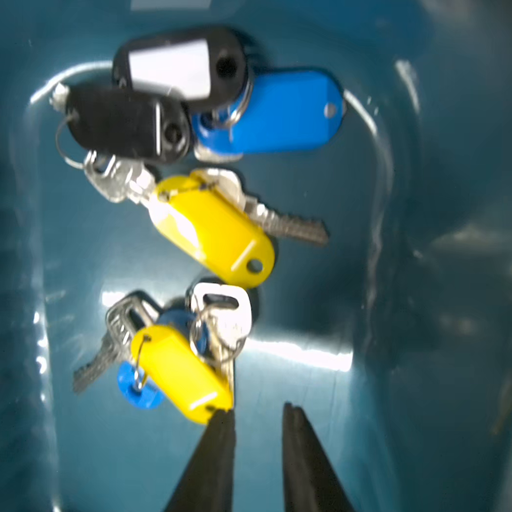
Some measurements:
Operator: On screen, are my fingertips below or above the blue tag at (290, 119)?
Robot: Below.
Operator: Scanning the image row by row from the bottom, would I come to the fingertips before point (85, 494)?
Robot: No.
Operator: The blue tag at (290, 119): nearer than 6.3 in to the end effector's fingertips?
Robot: Yes.
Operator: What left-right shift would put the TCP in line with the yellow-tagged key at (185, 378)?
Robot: Left by 2.8 cm.
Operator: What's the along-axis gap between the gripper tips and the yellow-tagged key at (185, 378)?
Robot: 2.6 cm.
